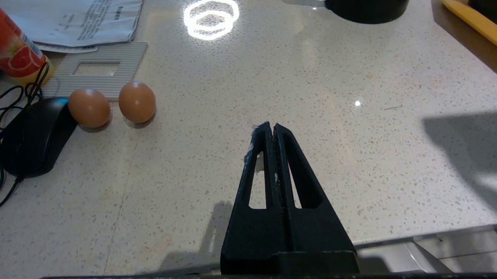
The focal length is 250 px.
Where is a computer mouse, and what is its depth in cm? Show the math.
Position in the image: (37, 134)
Edge pixels: (13, 175), (57, 97)
Size in pixels = √((57 - 13)² + (175 - 97)²) = 90 px
Physical size ≈ 10.7 cm
Depth = focal length · physical size / size in pixels = 250 · 10.7 / 90 = 29.7 cm
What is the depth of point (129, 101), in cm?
30.9
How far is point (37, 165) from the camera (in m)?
0.287
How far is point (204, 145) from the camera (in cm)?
30.6
